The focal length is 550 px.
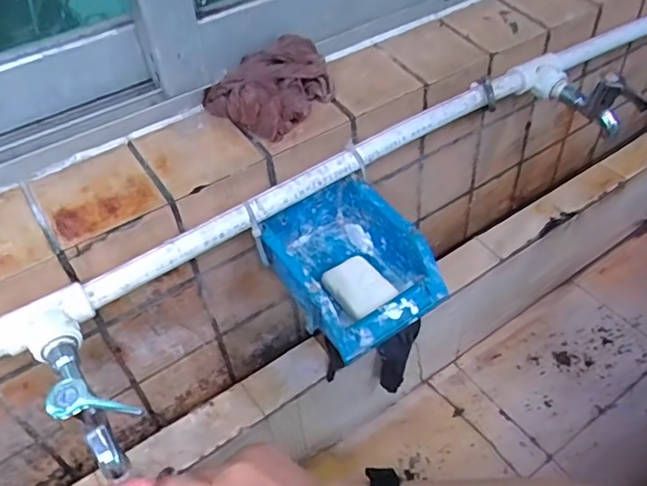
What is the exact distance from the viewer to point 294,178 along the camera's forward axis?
558 mm

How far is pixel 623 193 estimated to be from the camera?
91.1 cm

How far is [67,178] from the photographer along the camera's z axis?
0.524m

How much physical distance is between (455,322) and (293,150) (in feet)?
1.385

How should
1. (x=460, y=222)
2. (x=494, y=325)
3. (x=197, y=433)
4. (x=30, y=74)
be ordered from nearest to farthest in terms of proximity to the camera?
(x=30, y=74) < (x=197, y=433) < (x=460, y=222) < (x=494, y=325)

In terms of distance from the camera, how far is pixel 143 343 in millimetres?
584

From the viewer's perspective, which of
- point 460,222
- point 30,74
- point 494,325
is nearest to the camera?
point 30,74

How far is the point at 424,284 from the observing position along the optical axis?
56.0 cm

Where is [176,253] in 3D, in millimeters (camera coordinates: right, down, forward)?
(-136, 10, 510)

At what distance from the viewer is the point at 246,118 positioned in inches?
20.94

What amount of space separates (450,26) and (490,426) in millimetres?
569

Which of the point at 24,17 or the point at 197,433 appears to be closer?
the point at 24,17

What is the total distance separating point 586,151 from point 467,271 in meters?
0.347

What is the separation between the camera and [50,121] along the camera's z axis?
21.57 inches

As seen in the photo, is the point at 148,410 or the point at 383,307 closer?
the point at 383,307

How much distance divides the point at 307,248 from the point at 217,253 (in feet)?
0.355

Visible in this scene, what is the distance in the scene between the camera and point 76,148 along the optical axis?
0.538 metres

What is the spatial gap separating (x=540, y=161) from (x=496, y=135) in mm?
152

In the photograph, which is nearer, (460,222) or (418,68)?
(418,68)

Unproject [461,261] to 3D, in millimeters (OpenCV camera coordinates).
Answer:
(203, 27, 810)

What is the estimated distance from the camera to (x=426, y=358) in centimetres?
84.4

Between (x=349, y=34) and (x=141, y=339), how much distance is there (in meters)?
0.422

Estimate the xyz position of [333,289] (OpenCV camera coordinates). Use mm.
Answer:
(10, 48, 573)
